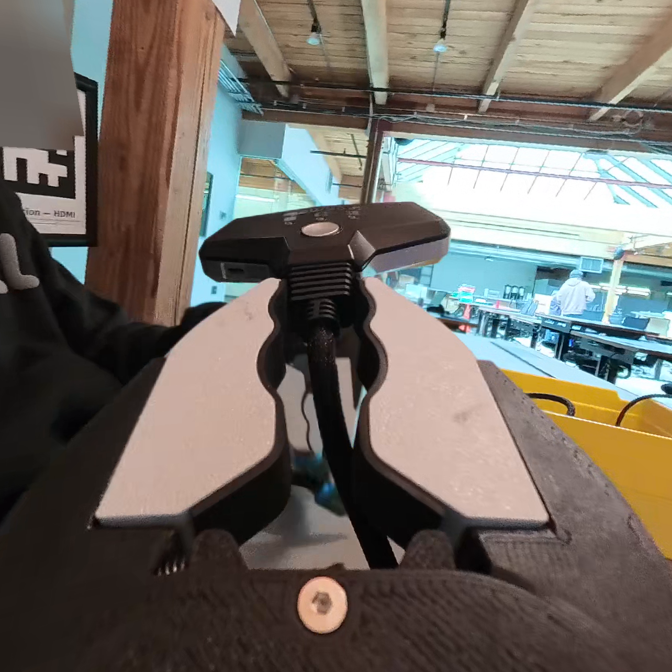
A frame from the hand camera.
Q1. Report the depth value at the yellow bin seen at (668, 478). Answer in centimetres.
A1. 35.7 centimetres

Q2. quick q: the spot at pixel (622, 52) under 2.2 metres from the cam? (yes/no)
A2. no

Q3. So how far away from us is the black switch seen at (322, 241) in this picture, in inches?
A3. 6.0 inches

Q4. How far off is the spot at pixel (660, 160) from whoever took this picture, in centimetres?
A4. 493.3 centimetres

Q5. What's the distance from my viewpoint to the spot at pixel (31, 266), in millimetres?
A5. 389 millimetres

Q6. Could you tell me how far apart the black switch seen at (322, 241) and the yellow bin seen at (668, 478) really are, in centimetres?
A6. 36.9 centimetres

